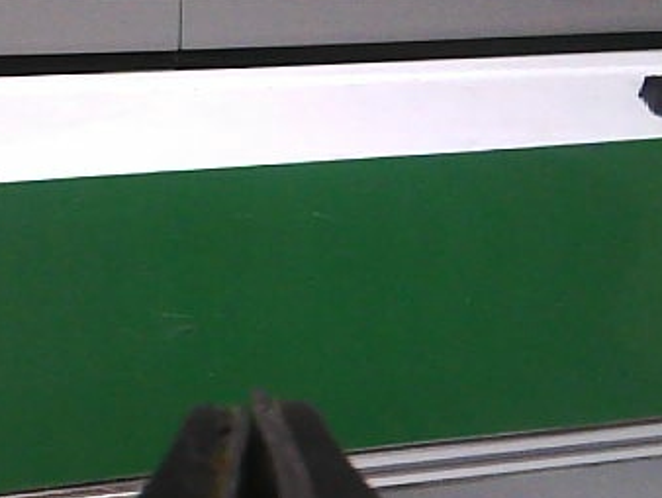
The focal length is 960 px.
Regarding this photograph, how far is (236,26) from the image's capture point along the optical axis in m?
0.587

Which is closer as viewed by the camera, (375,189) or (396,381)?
(396,381)

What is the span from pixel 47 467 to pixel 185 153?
0.261 m

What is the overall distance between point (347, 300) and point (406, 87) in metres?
0.265

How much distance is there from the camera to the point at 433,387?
342 millimetres

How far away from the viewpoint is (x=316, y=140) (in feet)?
1.810

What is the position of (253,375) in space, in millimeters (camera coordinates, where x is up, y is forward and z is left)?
(-45, 337, 27)

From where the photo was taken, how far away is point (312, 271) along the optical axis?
1.236 ft

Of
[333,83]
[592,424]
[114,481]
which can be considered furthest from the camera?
[333,83]

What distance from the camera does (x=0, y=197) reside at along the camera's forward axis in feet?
1.265

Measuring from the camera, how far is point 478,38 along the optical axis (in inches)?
25.00

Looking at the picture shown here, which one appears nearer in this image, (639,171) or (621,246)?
(621,246)

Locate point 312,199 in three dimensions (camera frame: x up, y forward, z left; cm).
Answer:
(2.1, 40.8, 0.8)

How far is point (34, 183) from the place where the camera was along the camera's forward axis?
394 millimetres

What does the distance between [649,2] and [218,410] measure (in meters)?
0.599

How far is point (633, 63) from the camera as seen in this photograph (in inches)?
25.49

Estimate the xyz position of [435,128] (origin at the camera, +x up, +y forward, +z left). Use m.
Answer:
(0.071, 0.574, -0.061)

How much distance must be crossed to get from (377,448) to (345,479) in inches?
9.09

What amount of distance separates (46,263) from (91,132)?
18.6 centimetres

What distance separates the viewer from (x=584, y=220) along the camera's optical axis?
1.369ft

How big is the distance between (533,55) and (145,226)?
13.83 inches

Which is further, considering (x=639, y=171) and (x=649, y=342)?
(x=639, y=171)

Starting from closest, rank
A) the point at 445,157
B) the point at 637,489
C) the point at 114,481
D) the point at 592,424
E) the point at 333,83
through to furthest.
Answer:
the point at 114,481 → the point at 592,424 → the point at 637,489 → the point at 445,157 → the point at 333,83
